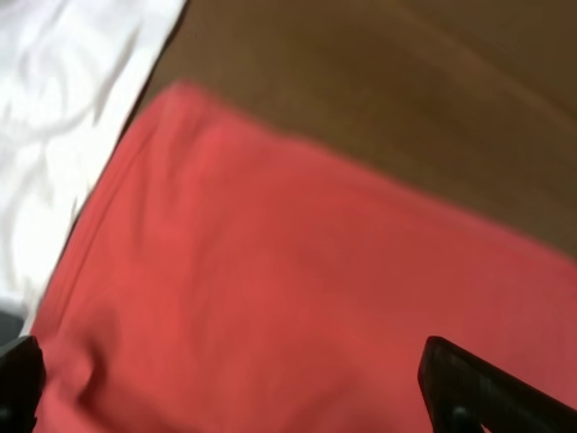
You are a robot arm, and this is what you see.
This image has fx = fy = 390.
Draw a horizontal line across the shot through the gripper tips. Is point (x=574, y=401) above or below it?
Below.
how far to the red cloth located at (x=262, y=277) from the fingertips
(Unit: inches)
7.1 inches.
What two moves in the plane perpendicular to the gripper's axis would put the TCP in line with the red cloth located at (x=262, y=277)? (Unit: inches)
0.8 inches right and 3.4 inches down.
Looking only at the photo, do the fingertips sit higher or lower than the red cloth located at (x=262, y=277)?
Lower.
